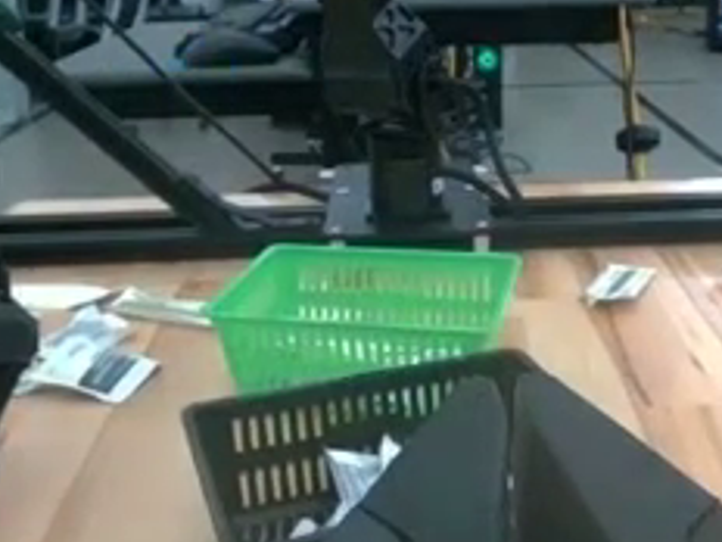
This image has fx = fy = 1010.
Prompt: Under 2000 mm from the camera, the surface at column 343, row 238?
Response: Yes

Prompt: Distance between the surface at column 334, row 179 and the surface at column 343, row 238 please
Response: 95 mm

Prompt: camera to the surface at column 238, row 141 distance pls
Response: Around 923 mm.

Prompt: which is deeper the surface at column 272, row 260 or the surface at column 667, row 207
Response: the surface at column 667, row 207

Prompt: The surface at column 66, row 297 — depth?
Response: The depth is 706 mm.

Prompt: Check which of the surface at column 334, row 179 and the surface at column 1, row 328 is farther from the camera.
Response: The surface at column 334, row 179.

